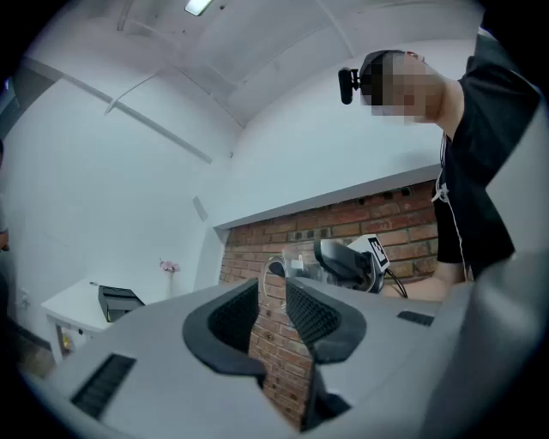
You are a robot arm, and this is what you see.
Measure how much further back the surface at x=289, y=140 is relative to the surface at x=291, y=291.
709 mm
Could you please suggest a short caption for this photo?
Gripper view of a room with a brick wall
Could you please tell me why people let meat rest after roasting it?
Resting lets the juices settle back through the meat, so less is lost when it is carved.
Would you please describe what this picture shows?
A wide-angle view past black gripper jaws shows a person in a dark top with a device on their head, in a room with white walls, a section of red brick and a white table holding a dark object.
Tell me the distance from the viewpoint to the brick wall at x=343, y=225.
532 mm
